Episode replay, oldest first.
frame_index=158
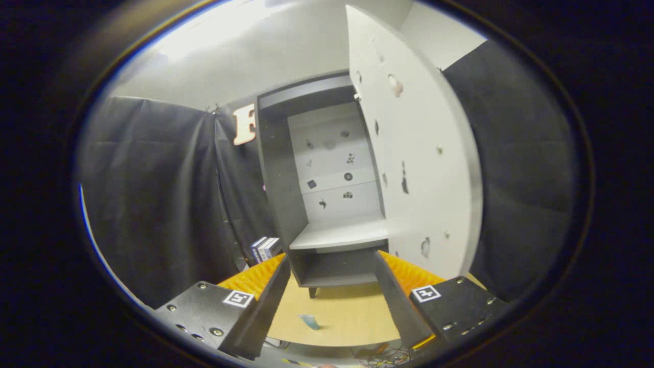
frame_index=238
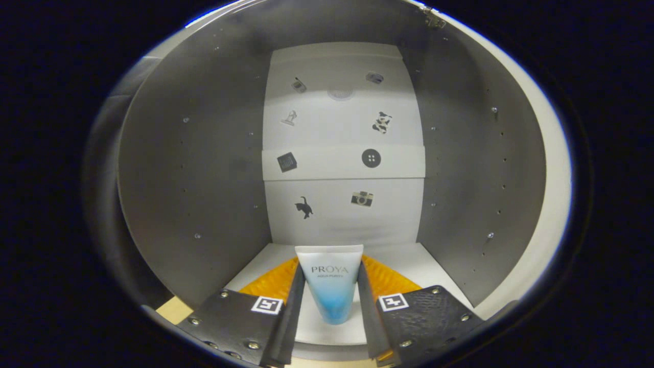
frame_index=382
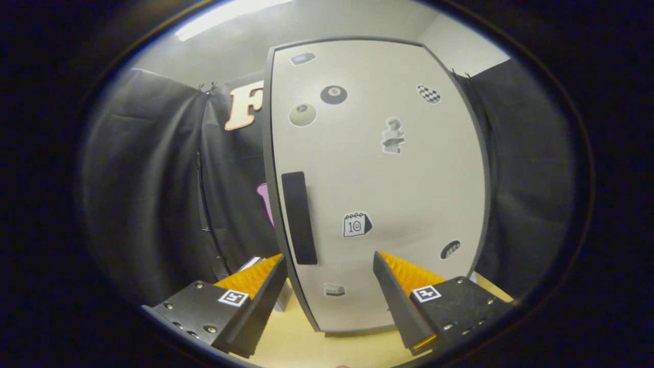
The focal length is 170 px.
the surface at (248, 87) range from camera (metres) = 0.659
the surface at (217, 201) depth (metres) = 0.684
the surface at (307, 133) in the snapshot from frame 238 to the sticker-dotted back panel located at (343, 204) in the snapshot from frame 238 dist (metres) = 0.189
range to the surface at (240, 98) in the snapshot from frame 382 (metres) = 0.658
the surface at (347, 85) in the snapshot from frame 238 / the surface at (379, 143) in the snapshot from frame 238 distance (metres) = 0.180
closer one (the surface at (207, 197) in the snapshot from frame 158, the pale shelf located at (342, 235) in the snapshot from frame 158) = pale shelf located at (342, 235) in the snapshot from frame 158
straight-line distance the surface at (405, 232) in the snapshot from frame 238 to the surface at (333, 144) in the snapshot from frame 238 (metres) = 0.277
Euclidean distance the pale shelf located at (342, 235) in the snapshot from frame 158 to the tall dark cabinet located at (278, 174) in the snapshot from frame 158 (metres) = 0.332
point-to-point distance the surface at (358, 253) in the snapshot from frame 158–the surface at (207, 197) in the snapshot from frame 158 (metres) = 0.962
